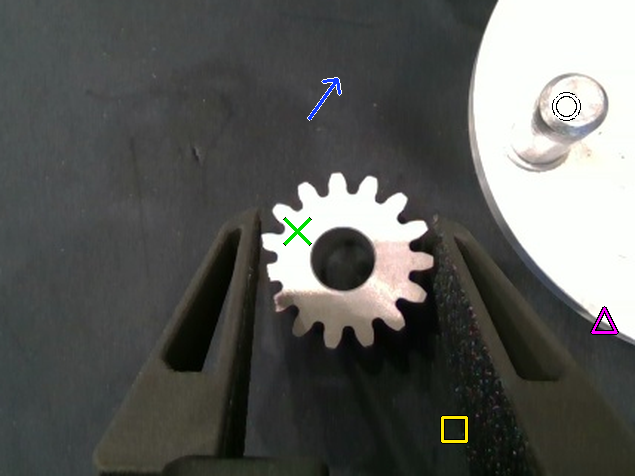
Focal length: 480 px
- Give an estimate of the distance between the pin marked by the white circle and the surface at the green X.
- 7 centimetres
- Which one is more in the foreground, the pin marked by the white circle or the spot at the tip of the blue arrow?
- The pin marked by the white circle
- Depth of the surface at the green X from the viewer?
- 12 centimetres
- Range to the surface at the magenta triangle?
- 13 centimetres
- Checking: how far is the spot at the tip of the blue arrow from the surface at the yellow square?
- 11 centimetres
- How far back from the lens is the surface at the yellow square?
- 13 centimetres
